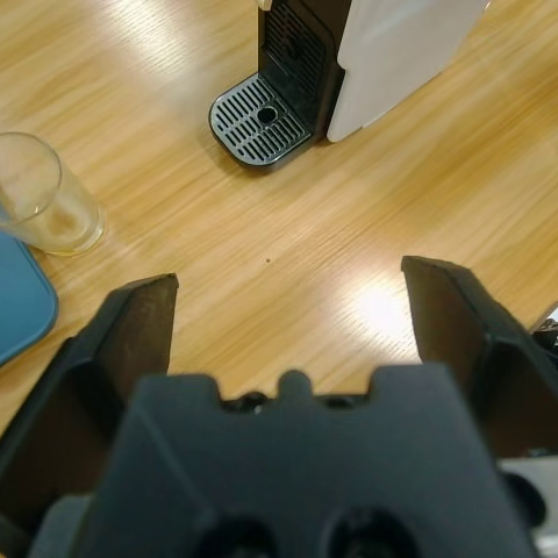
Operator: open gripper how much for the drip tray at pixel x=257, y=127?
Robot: 86 mm wide.
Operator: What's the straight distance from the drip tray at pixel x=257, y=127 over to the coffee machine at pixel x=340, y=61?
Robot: Just about 106 mm.
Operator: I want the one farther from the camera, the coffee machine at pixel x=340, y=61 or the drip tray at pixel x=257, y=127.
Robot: The drip tray is deeper.
